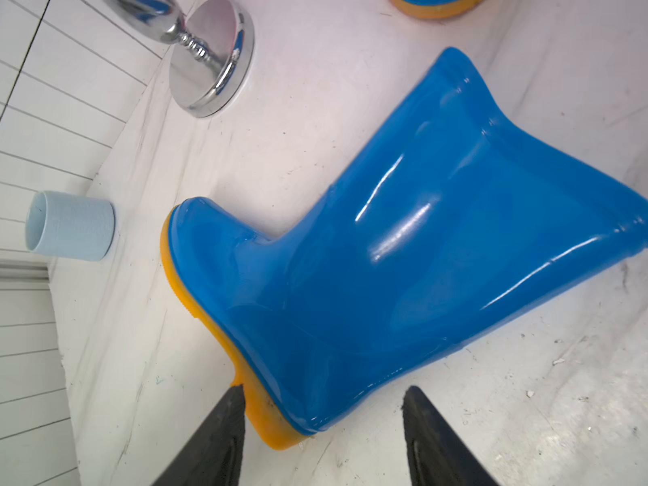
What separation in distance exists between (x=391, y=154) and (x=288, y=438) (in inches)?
8.22

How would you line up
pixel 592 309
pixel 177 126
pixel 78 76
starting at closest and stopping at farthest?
pixel 592 309 < pixel 177 126 < pixel 78 76

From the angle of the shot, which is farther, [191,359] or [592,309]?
[191,359]

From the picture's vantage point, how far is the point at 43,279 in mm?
594

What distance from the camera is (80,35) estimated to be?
15.23 inches

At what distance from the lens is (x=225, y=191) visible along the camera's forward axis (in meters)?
0.308

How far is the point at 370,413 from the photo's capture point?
21.3cm

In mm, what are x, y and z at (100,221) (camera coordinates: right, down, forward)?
(-348, -31, 405)

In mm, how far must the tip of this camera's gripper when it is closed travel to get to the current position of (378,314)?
120

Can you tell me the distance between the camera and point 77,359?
41.3 centimetres

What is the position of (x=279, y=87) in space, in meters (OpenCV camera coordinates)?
(-0.048, -0.156, 0.289)

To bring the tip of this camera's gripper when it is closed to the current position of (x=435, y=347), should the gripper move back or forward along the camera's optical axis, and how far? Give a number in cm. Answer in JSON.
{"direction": "forward", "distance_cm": 9.1}

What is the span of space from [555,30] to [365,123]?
13.4 centimetres

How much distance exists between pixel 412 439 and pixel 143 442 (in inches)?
15.43

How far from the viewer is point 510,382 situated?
0.587ft

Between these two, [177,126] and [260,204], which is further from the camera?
[177,126]

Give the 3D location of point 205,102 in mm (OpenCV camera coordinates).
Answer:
(-151, -168, 338)

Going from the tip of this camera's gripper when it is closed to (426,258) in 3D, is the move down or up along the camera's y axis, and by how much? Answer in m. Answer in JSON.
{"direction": "up", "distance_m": 0.040}

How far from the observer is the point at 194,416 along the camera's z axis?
0.293 m

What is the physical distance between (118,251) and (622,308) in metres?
0.532

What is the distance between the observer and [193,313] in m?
0.212

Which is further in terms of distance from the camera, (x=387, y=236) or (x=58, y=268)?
(x=58, y=268)

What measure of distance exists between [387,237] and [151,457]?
36.9cm

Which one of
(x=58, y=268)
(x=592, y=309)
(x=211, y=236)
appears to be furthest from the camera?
(x=58, y=268)

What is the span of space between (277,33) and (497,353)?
0.349 m

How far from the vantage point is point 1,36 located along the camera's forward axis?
0.345 meters

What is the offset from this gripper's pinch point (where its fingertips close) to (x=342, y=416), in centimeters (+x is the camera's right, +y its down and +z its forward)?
(1.7, 6.6, 10.1)
